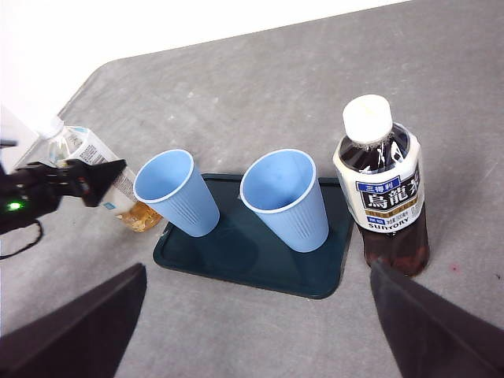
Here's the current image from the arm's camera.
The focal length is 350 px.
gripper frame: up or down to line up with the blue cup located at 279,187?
down
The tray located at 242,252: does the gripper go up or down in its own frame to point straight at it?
down
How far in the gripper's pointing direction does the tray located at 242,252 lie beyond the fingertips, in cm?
28.7
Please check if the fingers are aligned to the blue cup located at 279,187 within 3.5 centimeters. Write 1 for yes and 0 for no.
0
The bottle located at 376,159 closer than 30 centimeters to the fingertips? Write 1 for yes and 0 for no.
1
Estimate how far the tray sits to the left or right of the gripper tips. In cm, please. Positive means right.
-2.1
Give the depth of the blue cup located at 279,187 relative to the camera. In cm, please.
41.7
